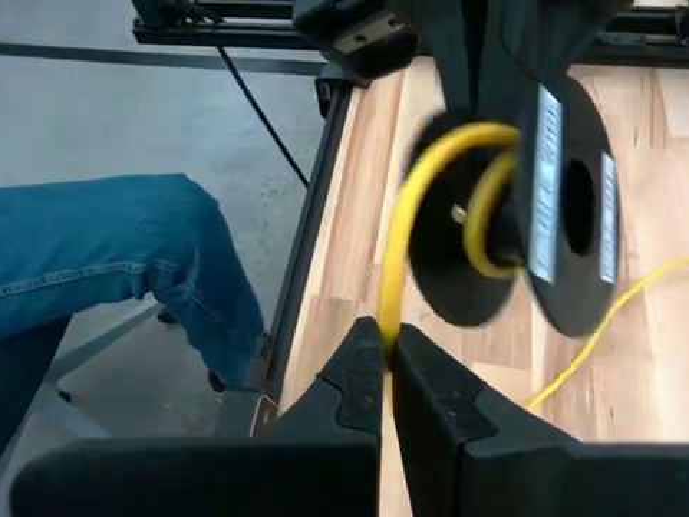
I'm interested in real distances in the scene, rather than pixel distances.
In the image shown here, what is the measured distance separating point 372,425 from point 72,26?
2379mm

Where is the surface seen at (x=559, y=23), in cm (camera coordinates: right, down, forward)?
(7.2, -7.8, 15.5)

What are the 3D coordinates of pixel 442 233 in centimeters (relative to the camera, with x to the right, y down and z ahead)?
(2.8, -0.7, 13.4)

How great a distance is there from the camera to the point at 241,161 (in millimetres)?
1466

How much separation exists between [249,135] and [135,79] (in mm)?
562

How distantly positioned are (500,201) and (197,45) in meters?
0.559

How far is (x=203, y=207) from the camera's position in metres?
0.594

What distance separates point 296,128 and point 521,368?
129.9 cm

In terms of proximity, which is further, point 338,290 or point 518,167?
point 338,290

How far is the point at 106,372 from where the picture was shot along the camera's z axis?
3.757ft

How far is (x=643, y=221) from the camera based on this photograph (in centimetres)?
40.2

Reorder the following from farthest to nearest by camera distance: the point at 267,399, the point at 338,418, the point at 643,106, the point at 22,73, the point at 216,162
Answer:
the point at 22,73, the point at 216,162, the point at 643,106, the point at 267,399, the point at 338,418

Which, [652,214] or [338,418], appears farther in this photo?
[652,214]

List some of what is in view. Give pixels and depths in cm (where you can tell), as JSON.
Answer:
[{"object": "black spool", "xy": [584, 292], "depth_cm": 11.8}, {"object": "bench", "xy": [685, 374], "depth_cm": 33.9}, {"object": "yellow cord", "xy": [395, 259]}]

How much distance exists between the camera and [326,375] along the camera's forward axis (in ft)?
0.250

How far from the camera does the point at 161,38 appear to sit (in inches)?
22.60

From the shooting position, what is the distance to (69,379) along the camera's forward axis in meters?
1.142

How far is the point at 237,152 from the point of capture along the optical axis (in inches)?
58.41
